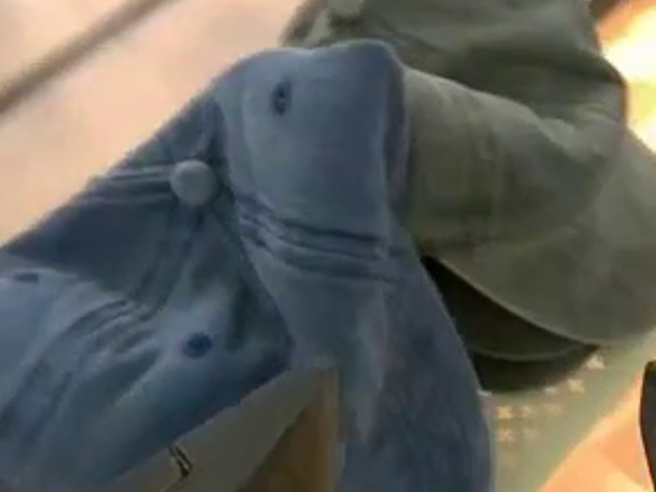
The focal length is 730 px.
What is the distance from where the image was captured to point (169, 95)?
1.83 m

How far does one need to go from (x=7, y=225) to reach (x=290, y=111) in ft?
5.32

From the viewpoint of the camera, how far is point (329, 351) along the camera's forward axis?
0.23m

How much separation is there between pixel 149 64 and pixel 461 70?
171.9 centimetres

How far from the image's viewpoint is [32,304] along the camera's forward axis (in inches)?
10.33

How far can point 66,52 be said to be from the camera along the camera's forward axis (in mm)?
1948

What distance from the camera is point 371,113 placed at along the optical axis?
0.23 meters

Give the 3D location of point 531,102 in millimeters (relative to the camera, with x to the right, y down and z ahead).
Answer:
(84, -59, 292)

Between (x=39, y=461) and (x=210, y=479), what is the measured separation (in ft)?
0.64

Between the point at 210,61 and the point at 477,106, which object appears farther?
the point at 210,61

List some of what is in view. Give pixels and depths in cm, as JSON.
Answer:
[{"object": "grey-green hat", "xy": [511, 138], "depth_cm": 26.3}, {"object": "blue cap", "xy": [176, 320], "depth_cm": 25.5}]

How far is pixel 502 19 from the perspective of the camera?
29.5 centimetres

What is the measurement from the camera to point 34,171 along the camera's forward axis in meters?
1.77

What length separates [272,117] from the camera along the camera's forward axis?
24.0 cm

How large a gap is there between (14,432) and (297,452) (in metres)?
0.19

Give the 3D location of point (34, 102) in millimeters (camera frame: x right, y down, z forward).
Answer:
(-699, -345, 1878)
